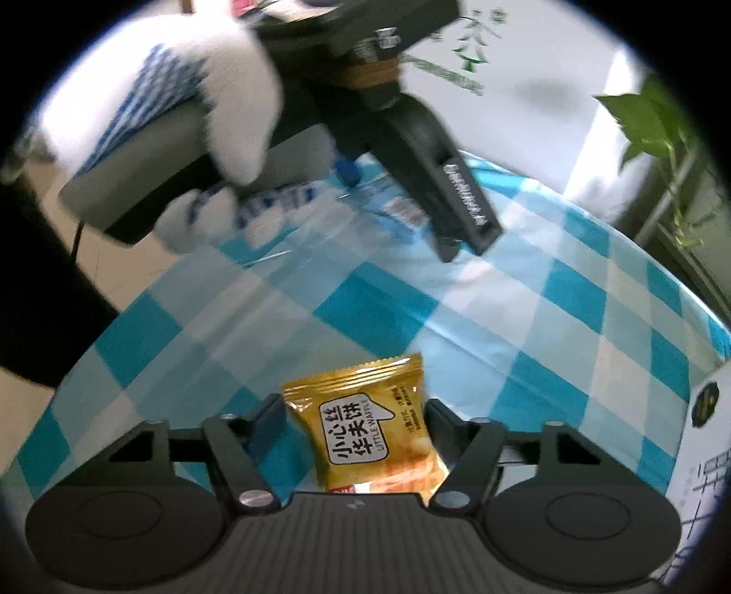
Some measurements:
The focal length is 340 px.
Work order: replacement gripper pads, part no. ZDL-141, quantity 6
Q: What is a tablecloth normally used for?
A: Covering and protecting a table
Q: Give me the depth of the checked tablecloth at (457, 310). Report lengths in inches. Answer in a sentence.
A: The z-distance from the camera to the checked tablecloth at (457, 310) is 8.0 inches.
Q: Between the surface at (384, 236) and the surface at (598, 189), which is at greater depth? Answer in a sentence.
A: Ranking the surface at (384, 236) and the surface at (598, 189) by depth, the farther comes out as the surface at (598, 189).
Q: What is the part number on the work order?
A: ZDL-141
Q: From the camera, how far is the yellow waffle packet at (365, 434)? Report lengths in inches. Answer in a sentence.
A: Looking through the camera, the yellow waffle packet at (365, 434) is about 4.4 inches away.
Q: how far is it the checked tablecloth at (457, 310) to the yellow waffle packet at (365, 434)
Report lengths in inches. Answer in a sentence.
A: Between the checked tablecloth at (457, 310) and the yellow waffle packet at (365, 434), the distance is 4.6 inches.
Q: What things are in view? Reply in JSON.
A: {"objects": ["gold snack packet", "checked tablecloth", "black gripper jaws", "black robot arm or gripper", "green leafy plant"]}
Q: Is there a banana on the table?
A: No, there is no banana on the table.
